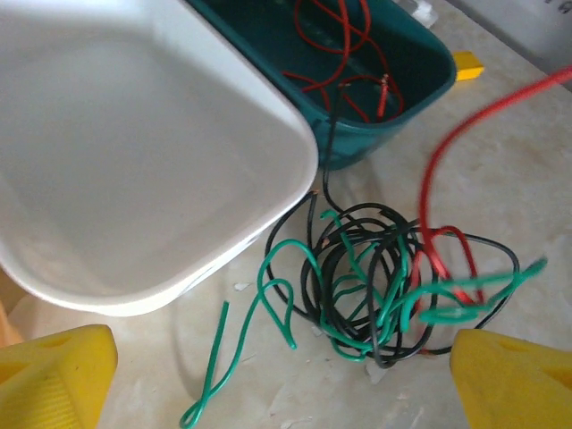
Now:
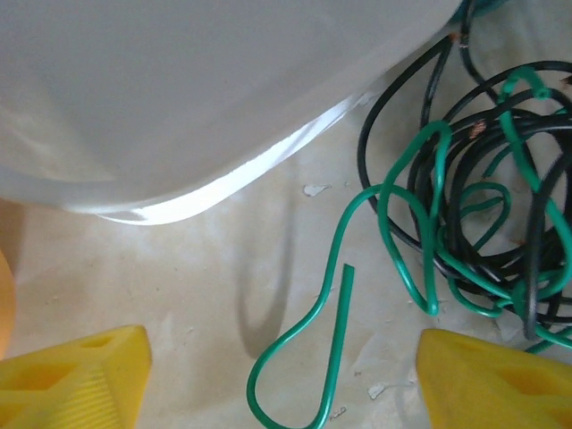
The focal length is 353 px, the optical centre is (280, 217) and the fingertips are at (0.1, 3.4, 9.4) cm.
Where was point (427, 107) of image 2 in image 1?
[310, 226]
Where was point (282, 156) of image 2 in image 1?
[220, 265]
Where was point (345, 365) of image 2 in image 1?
[263, 408]
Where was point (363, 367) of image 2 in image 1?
[276, 410]
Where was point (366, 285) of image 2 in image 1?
[277, 352]
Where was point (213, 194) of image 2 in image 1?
[172, 293]
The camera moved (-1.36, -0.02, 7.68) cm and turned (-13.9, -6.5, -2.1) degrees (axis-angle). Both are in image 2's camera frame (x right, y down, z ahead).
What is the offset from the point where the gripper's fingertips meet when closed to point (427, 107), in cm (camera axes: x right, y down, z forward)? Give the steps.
Match in image 1: (310, 226)
Lens distortion: small
With the camera's turn undone = (310, 226) rotated by (13.9, 6.5, 2.1) degrees = (354, 140)
Disparity in x = 354 - 427 = -73 px
Pixels from centre = 354 - 280 = 74 px
Depth = (focal length * move right - pixels from centre * move ahead) / disparity = (353 * (-1.36) - 74 * 7.68) / (-73) = (-480.08 - 568.32) / (-73) = -1048.4 / (-73) = 14.4 cm
Right of the camera = (x - centre x) * depth / focal length = (427 - 280) * 14.4 / 353 = 6.0 cm
Down from the camera = (y - centre y) * depth / focal length = (107 - 217) * 14.4 / 353 = -4.5 cm
From the fingertips = (right, down, depth) - fingertips = (6.0, -4.5, 14.4) - (0.1, 3.4, 9.4) = (5.9, -7.9, 5.0) cm
Would the fingertips close on that exact spot? no
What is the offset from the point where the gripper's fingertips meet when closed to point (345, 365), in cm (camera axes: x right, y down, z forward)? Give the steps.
Match in image 1: (263, 408)
Lens distortion: small
With the camera's turn undone = (263, 408) rotated by (13.9, 6.5, 2.1) degrees = (298, 308)
Disparity in y = 308 - 365 = -57 px
Pixels from centre = 308 - 217 = 91 px
Depth = (focal length * move down - pixels from centre * move ahead) / disparity = (353 * (-0.02) - 91 * 7.68) / (-57) = (-7.06 - 698.88) / (-57) = -705.94 / (-57) = 12.4 cm
Right of the camera = (x - centre x) * depth / focal length = (345 - 280) * 12.4 / 353 = 2.3 cm
Down from the camera = (y - centre y) * depth / focal length = (365 - 217) * 12.4 / 353 = 5.2 cm
From the fingertips = (right, down, depth) - fingertips = (2.3, 5.2, 12.4) - (0.1, 3.4, 9.4) = (2.2, 1.8, 3.0) cm
Would the fingertips close on that exact spot? no
